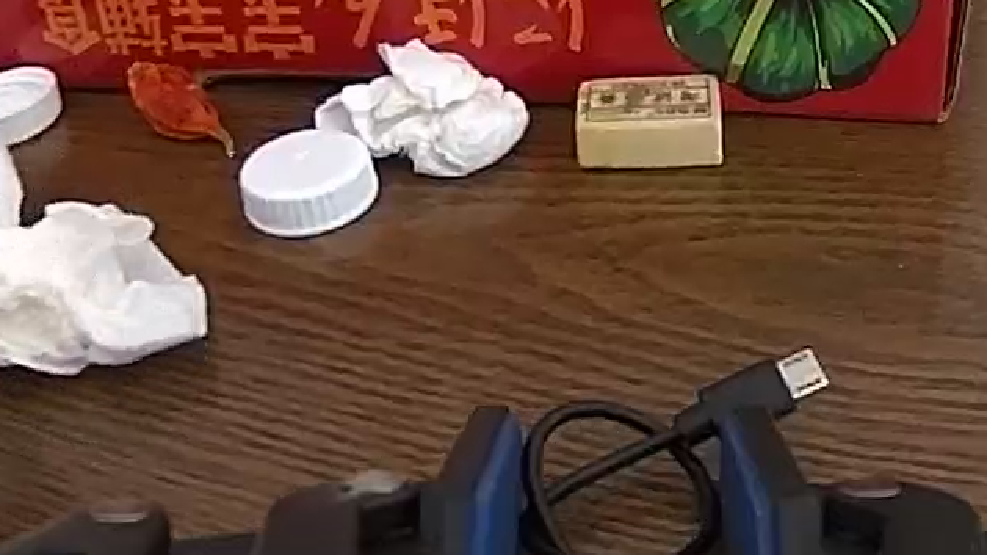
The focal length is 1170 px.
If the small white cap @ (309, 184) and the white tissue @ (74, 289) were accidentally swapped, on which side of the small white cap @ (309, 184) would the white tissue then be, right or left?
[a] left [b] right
b
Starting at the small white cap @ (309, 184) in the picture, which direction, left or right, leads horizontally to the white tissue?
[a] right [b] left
b
